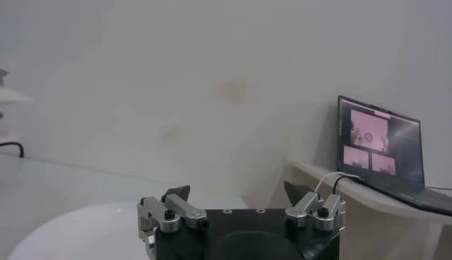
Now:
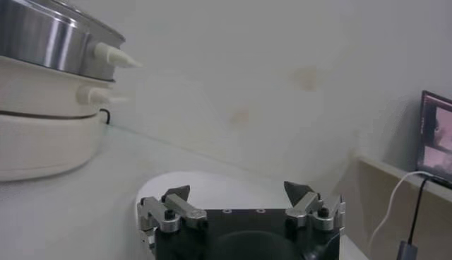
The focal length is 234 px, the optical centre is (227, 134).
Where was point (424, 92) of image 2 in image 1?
[339, 96]
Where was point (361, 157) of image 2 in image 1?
[293, 162]
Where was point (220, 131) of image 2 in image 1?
[151, 152]
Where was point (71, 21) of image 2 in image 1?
out of view
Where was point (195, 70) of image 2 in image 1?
[118, 92]
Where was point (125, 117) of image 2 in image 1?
[42, 149]
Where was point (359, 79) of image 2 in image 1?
[282, 89]
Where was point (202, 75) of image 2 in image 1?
[125, 97]
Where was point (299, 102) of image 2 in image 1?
[228, 116]
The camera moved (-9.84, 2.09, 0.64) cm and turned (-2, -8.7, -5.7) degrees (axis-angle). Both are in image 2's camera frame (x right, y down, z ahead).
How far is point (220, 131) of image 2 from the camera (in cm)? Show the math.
Match in image 1: (151, 152)
Lens distortion: small
Without the rotation = (151, 152) rotated by (2, 8.7, 5.7) degrees = (188, 138)
Parallax in x = 188 − 220 = -32 px
Pixels from centre = 188 − 227 = -39 px
Depth = (focal length × move right − pixels from centre × move ahead) / parallax = (234 × (-9.84) − (-39) × 0.64) / (-32) = (-2302.56 − (-24.96)) / (-32) = -2277.6 / (-32) = 71.2 cm
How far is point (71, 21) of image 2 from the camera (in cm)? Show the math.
Match in image 1: out of view, so can't triangulate
Depth by eye ≈ 27.0 cm
